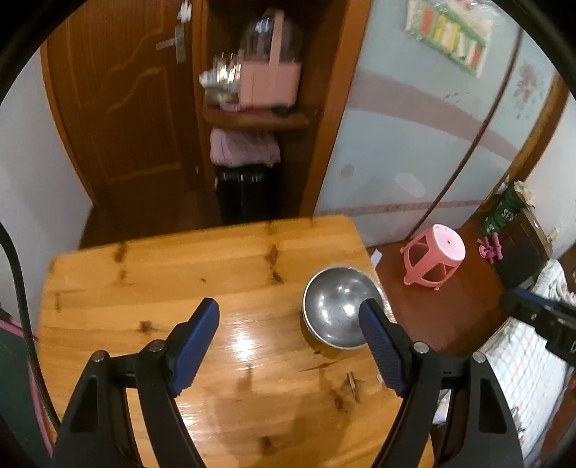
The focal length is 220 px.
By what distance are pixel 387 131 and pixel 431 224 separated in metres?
0.919

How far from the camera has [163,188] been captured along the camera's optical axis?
123.8 centimetres

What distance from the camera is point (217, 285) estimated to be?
31.0 cm

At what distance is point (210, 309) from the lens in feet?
0.341

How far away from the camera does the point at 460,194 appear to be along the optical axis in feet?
3.269

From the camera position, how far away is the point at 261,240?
36.4 cm

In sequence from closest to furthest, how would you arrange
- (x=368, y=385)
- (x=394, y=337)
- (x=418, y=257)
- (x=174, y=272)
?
(x=394, y=337), (x=368, y=385), (x=174, y=272), (x=418, y=257)

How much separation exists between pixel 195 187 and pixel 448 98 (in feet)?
4.624

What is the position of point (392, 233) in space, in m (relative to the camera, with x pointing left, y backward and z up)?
(-0.600, -1.157, 0.061)

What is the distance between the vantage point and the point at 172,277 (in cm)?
30.6

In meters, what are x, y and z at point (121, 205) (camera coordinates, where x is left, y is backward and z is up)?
(1.121, -1.175, 0.260)

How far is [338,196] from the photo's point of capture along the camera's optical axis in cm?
77.4

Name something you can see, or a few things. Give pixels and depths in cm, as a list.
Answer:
- wooden door [119, 107]: 70.5 cm
- wooden table [162, 288]: 29.4 cm
- steel bowl [332, 311]: 27.9 cm
- pink basket [268, 79]: 49.2 cm

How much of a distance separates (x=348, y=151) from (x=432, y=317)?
3.372 feet

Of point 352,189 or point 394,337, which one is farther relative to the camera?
point 352,189

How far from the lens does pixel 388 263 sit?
1.179 metres

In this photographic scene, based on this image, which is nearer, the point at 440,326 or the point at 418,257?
the point at 440,326

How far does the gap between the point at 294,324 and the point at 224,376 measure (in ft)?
0.396
